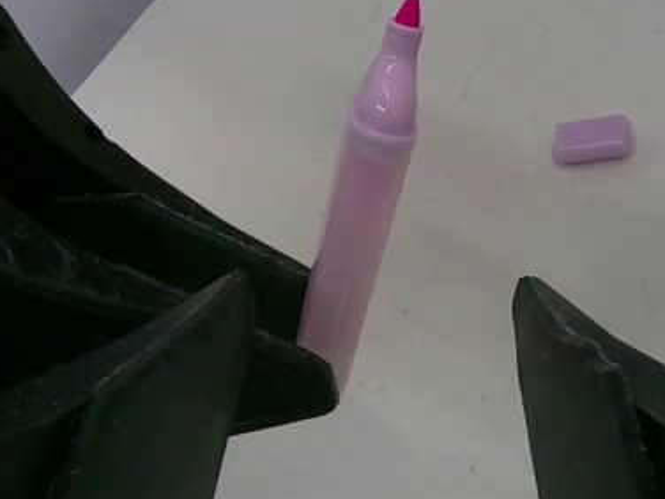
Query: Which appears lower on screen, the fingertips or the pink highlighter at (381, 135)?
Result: The fingertips are lower in the camera image.
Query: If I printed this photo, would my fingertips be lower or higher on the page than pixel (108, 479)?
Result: The fingertips are higher in the photo.
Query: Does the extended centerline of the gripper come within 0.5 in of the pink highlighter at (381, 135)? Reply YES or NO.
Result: NO
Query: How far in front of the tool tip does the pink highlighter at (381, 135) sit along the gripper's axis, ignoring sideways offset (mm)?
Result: Around 19 mm forward.
